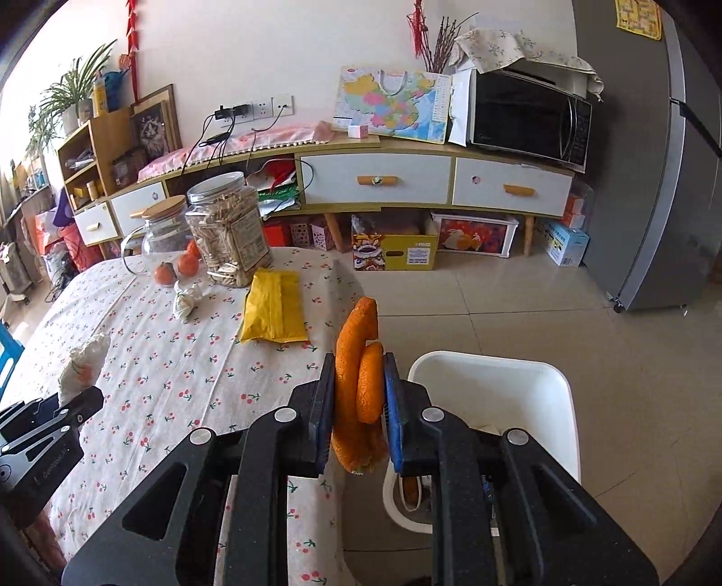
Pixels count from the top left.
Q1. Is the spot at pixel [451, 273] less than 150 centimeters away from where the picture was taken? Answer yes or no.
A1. Yes.

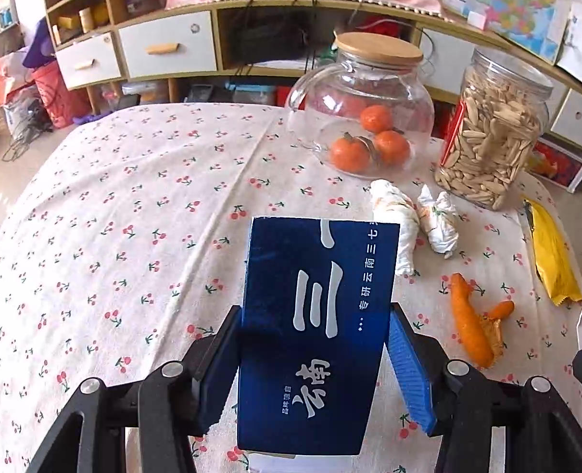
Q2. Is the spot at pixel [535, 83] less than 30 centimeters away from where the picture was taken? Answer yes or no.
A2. Yes.

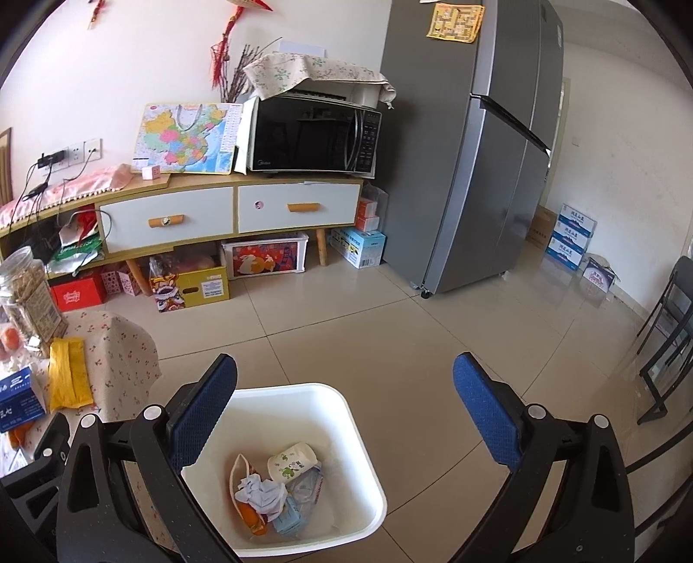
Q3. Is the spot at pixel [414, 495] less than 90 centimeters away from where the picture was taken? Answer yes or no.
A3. Yes.

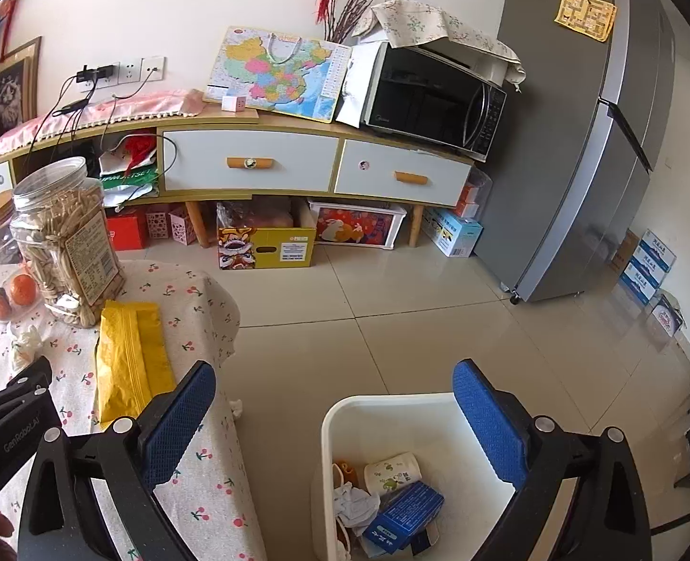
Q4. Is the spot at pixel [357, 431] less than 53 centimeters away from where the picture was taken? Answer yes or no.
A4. Yes.

